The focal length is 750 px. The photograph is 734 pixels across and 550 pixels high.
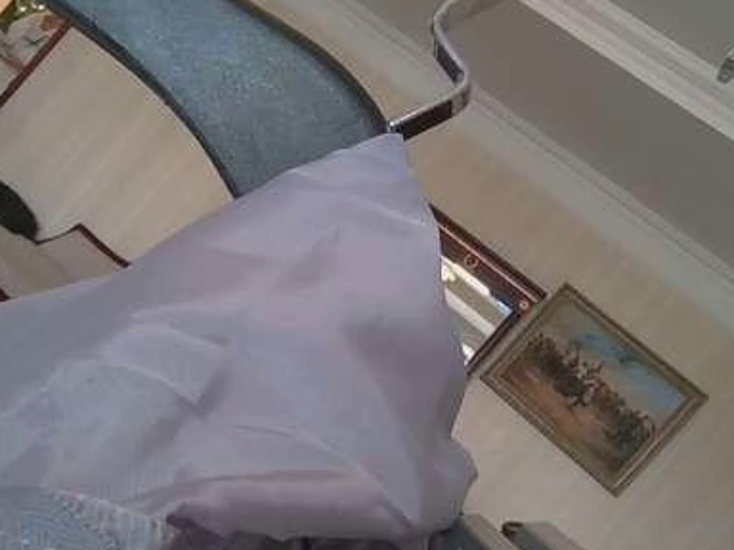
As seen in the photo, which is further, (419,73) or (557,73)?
(419,73)

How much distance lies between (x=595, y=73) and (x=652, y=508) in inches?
75.03

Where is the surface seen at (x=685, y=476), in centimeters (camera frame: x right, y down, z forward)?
(142.7, 91.1, 337.7)

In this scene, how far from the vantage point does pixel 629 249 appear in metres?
3.663

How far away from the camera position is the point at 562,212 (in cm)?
375.3

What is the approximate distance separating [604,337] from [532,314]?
347 mm

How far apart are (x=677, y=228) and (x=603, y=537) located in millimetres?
1464

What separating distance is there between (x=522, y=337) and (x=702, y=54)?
1.461 meters

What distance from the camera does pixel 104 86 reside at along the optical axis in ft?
14.186

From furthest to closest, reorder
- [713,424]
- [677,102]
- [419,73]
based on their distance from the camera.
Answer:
[419,73], [713,424], [677,102]

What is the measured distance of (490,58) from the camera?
3515mm

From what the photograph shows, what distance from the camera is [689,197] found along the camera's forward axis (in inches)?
128.70

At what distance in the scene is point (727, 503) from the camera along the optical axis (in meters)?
3.324

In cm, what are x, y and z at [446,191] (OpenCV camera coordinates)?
(39.5, -41.1, 385.5)

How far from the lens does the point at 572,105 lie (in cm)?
332.8

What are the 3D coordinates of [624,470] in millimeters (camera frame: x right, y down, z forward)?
(1167, 895, 3409)

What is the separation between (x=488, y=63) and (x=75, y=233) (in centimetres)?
232.7

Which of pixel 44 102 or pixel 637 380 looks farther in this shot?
pixel 44 102

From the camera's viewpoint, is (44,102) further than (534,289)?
Yes

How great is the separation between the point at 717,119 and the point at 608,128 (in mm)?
598

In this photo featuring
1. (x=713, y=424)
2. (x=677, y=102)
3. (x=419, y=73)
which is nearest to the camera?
(x=677, y=102)

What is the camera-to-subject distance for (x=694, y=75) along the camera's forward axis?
2730 millimetres

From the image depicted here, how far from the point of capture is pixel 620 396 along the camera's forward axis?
3.490m
